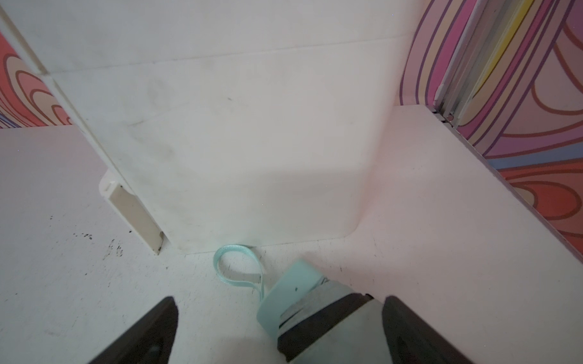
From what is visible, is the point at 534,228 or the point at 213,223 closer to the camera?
the point at 213,223

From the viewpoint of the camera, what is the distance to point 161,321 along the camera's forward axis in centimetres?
7.9

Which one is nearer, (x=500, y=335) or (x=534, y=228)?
(x=500, y=335)

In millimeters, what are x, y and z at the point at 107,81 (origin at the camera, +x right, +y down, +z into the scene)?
(-84, -43, 95)

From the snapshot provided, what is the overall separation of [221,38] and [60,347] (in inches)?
9.14

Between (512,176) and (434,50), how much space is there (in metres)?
0.213

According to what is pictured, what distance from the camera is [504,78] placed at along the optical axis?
0.310 meters

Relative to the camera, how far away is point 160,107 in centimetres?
10.6

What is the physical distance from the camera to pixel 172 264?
0.195m

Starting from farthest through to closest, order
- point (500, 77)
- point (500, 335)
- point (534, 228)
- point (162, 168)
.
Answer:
point (500, 77), point (534, 228), point (500, 335), point (162, 168)

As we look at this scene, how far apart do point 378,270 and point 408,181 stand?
120 mm

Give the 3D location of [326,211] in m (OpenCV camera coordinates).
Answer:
(0.028, 0.023, 0.179)

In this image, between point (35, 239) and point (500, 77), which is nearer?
point (35, 239)

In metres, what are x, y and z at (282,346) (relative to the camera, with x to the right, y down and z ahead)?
(-0.006, 0.095, 0.132)

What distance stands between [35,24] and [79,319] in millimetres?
196

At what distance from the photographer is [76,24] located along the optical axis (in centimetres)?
8.0

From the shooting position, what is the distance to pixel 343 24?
0.092 meters

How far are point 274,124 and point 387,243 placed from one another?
156 mm

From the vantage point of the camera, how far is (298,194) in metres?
0.161

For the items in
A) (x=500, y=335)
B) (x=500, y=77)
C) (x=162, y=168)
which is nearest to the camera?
(x=162, y=168)

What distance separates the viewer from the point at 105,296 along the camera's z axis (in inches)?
6.94

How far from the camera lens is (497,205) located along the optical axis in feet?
0.772

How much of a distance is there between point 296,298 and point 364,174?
0.095 metres
